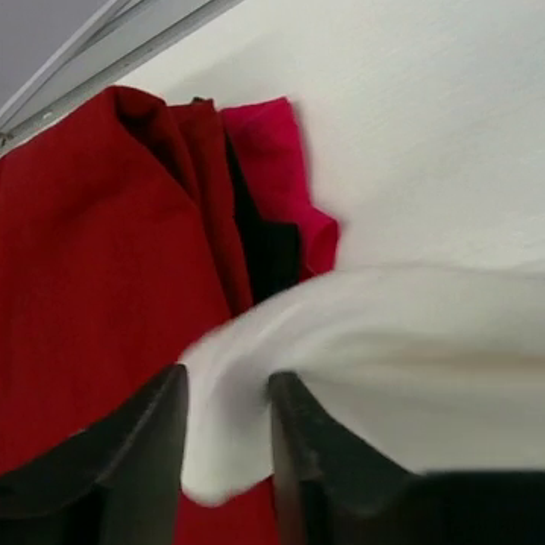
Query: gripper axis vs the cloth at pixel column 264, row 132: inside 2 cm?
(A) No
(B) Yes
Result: A
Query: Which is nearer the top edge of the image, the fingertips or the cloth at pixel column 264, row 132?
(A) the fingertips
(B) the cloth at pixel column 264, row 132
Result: B
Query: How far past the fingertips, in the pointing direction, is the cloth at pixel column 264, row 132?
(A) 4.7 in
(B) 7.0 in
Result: B
